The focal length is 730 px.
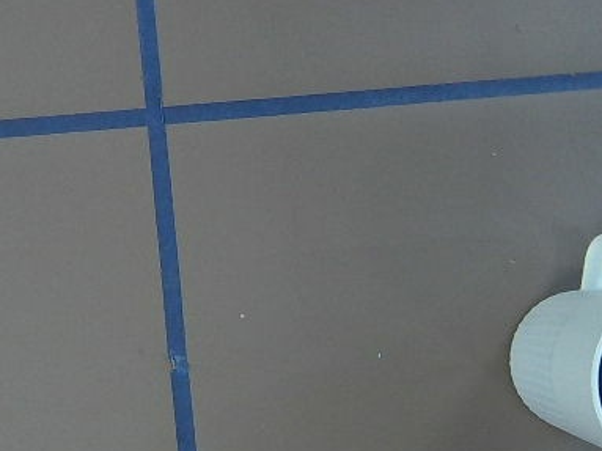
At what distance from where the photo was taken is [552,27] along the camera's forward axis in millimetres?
430

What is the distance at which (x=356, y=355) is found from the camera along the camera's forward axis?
398mm

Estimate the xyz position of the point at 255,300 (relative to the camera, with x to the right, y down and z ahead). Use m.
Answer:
(-0.025, 0.041, 0.395)

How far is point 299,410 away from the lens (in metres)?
0.391

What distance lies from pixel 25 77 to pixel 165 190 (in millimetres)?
97

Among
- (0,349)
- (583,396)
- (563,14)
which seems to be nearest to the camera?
(583,396)

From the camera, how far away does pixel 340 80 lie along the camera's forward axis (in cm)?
41.3

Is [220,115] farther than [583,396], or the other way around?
[220,115]

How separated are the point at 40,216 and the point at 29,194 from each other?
13 mm

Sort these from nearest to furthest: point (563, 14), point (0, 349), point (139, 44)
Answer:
1. point (0, 349)
2. point (139, 44)
3. point (563, 14)

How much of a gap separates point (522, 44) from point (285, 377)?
0.747 ft

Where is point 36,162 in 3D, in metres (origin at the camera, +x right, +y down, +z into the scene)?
(-0.142, -0.034, 0.389)

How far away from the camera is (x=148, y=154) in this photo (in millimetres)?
397

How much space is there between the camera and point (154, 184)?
39.5cm

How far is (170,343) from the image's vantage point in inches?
15.24

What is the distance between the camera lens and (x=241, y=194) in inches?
15.75

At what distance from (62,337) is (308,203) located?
152 mm

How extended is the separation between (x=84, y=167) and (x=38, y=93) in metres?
0.047

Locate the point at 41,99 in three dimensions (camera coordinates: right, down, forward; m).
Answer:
(-0.140, -0.068, 0.393)

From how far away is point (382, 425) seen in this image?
0.395 meters

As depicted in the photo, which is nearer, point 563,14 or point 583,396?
point 583,396

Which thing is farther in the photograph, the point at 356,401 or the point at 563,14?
the point at 563,14

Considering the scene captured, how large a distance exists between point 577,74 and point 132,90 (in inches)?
9.74
